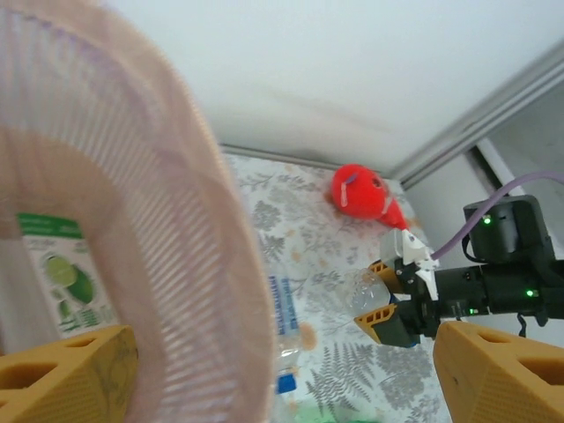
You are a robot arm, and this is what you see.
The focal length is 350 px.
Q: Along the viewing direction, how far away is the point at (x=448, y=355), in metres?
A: around 0.086 metres
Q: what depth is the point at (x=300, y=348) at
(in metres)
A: around 0.498 metres
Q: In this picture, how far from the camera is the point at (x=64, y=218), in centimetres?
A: around 26.3 centimetres
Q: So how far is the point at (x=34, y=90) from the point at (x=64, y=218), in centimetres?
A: around 10.0 centimetres
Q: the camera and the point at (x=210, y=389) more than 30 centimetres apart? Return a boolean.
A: false
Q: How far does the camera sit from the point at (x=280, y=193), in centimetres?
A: around 64.2 centimetres
